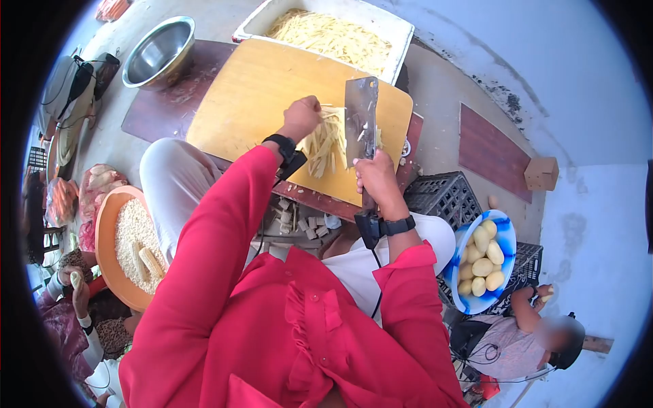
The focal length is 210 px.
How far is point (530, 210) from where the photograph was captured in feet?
3.954

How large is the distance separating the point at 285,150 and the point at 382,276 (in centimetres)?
28.9

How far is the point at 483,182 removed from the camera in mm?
1020

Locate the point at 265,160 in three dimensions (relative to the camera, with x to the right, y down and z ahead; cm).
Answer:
(-12.8, -7.8, 31.7)

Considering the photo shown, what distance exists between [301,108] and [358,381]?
464 millimetres

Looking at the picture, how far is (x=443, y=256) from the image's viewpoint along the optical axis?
0.401 metres

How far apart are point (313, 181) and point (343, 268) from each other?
23.0 cm

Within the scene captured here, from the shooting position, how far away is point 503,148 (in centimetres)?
106.9

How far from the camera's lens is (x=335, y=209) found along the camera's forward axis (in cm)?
55.2

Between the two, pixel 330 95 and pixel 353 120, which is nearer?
pixel 353 120

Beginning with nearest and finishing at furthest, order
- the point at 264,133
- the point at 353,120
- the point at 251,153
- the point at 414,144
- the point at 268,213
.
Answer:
the point at 251,153 < the point at 353,120 < the point at 264,133 < the point at 414,144 < the point at 268,213

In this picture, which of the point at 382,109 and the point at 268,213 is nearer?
the point at 382,109

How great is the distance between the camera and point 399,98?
0.565 m

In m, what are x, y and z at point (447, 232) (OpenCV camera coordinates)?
(0.222, 0.053, 0.410)

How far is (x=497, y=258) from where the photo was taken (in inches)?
23.34

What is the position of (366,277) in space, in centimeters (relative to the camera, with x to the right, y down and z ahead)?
(4.8, 14.5, 42.3)

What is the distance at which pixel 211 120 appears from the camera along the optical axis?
450 millimetres

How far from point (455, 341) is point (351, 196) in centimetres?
86.4

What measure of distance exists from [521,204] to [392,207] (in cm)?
150.3

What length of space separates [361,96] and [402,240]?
281 millimetres

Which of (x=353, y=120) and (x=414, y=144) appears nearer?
(x=353, y=120)

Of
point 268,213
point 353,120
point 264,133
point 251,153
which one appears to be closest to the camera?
point 251,153

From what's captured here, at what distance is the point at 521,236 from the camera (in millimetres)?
1158
